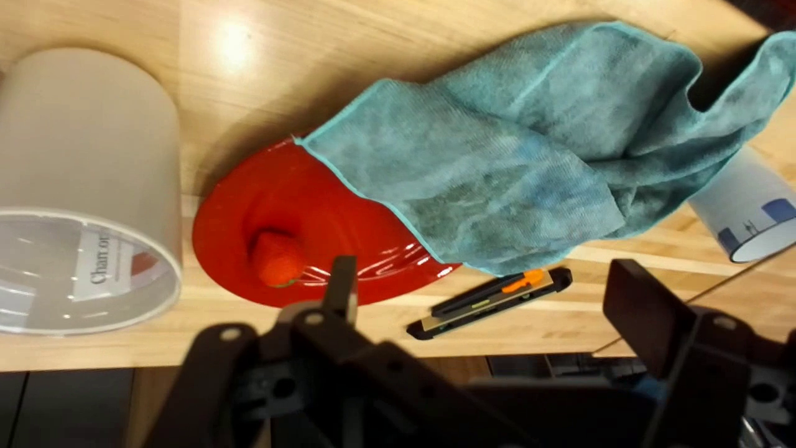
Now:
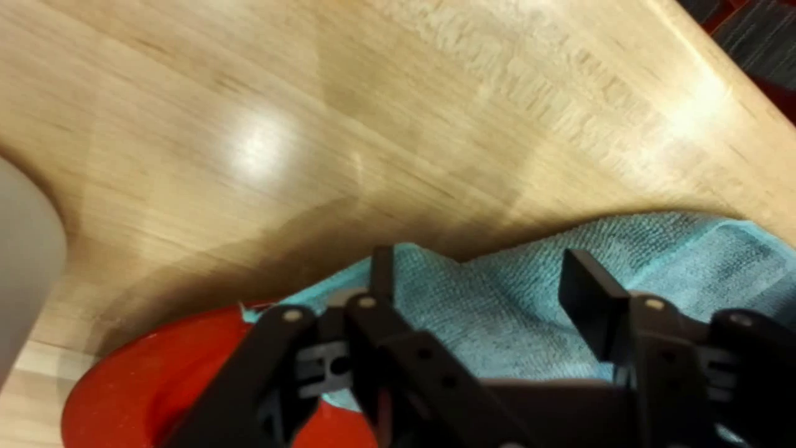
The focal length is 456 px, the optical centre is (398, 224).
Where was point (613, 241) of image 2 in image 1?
[522, 52]
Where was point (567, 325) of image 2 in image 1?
[498, 113]
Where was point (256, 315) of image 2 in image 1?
[302, 140]
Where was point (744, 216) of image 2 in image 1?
[616, 18]
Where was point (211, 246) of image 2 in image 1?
[262, 104]
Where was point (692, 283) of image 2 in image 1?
[591, 75]
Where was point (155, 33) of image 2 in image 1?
out of view
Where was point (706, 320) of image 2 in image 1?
[609, 101]
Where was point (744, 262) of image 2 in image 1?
[623, 53]
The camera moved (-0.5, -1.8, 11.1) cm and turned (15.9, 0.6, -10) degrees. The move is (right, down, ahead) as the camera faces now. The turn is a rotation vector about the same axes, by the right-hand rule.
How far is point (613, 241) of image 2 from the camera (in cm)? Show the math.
Match in image 1: (522, 52)
Lens distortion: small
With the camera's turn undone = (522, 52) rotated by (-15.9, -0.6, 10) degrees = (526, 207)
Disparity in x = 526 − 613 = -87 px
Pixels from centre = 526 − 398 = 128 px
Depth = (focal length × move right − pixels from centre × move ahead) ÷ disparity = (456 × (-0.5) − 128 × 11.1) ÷ (-87) = (-228 − 1420.8) ÷ (-87) = -1648.8 ÷ (-87) = 19.0 cm
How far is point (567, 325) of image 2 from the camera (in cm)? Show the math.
Match in image 1: (498, 113)
Lens distortion: small
With the camera's turn undone = (498, 113) rotated by (-15.9, -0.6, 10) degrees = (497, 259)
Disparity in x = 497 − 567 = -70 px
Pixels from centre = 497 − 398 = 99 px
Depth = (focal length × move right − pixels from centre × move ahead) ÷ disparity = (456 × (-0.5) − 99 × 11.1) ÷ (-70) = (-228 − 1098.9) ÷ (-70) = -1326.9 ÷ (-70) = 19.0 cm
